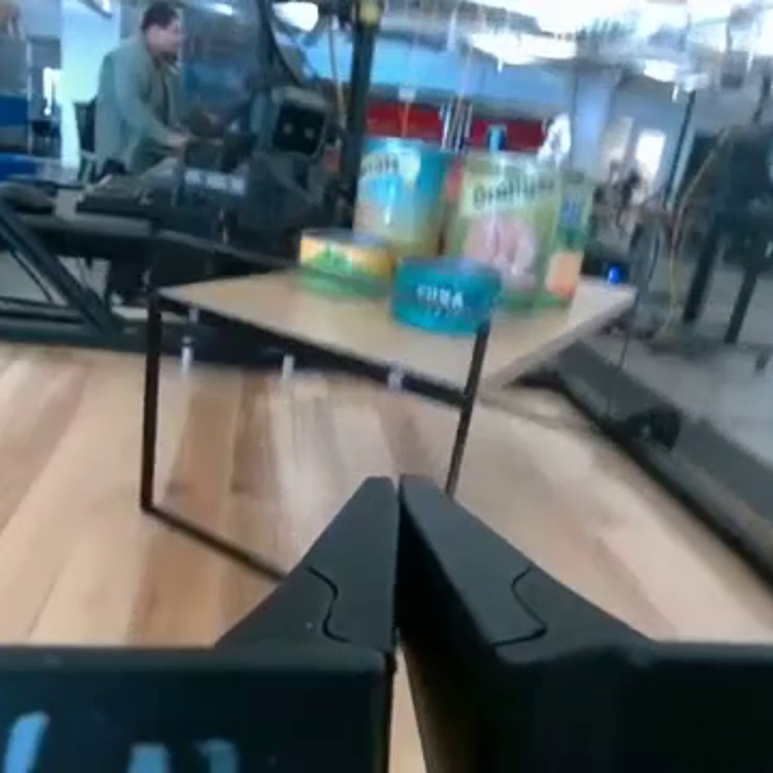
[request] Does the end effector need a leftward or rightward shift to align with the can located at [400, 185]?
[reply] right
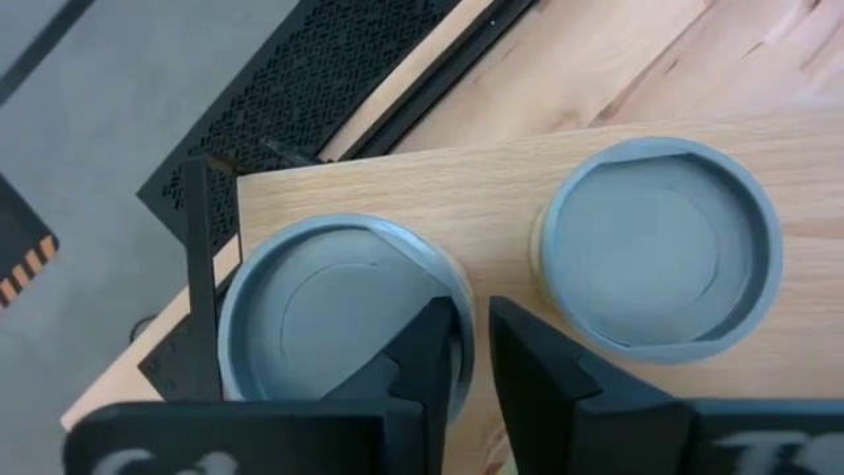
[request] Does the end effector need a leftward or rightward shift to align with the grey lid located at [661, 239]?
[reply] right
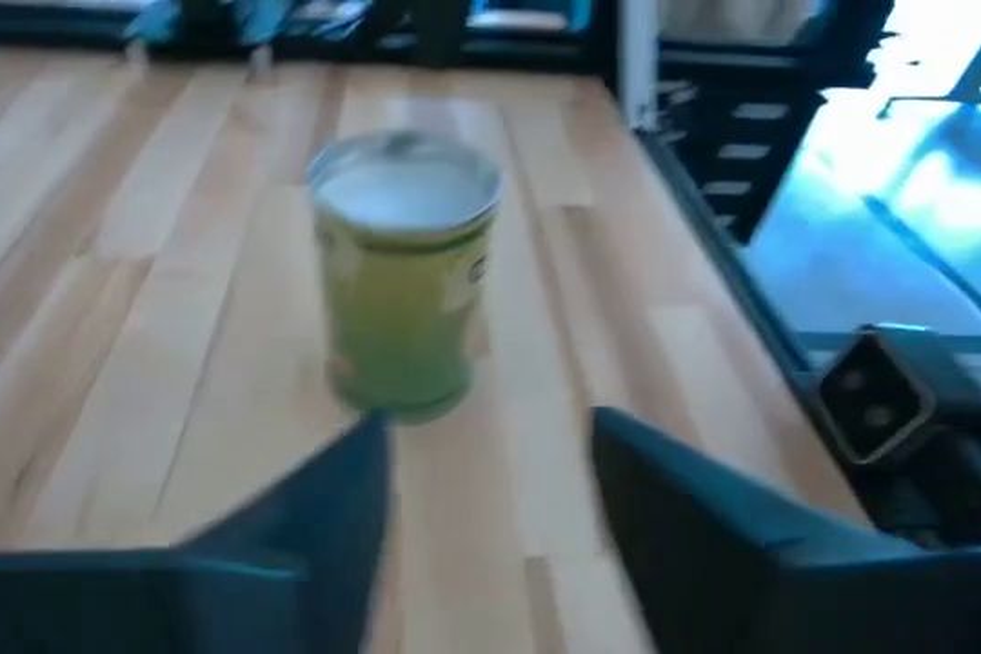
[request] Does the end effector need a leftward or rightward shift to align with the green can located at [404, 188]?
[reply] left
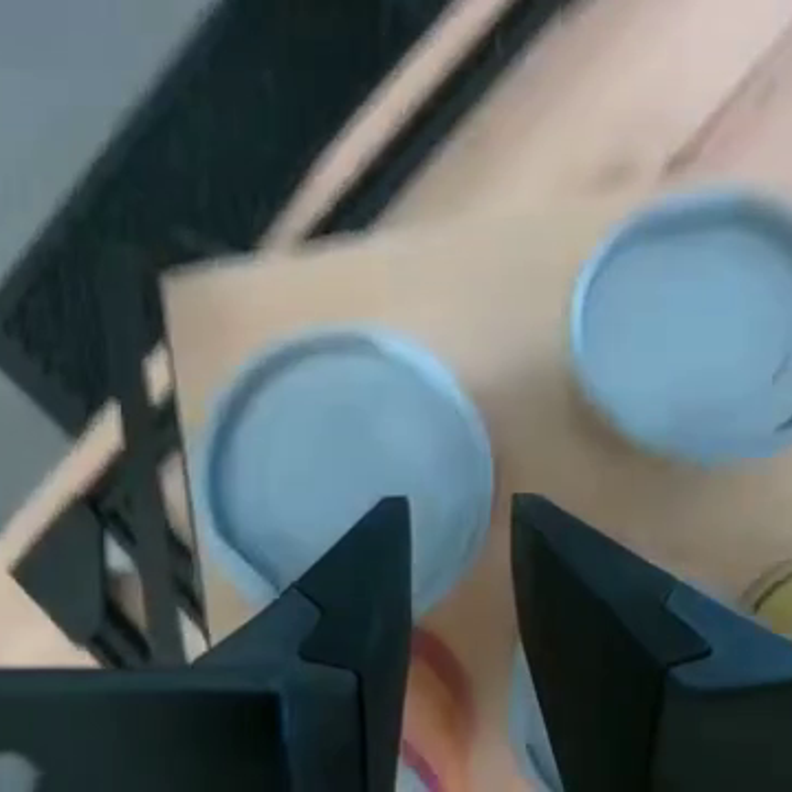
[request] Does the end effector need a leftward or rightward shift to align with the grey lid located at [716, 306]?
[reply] right
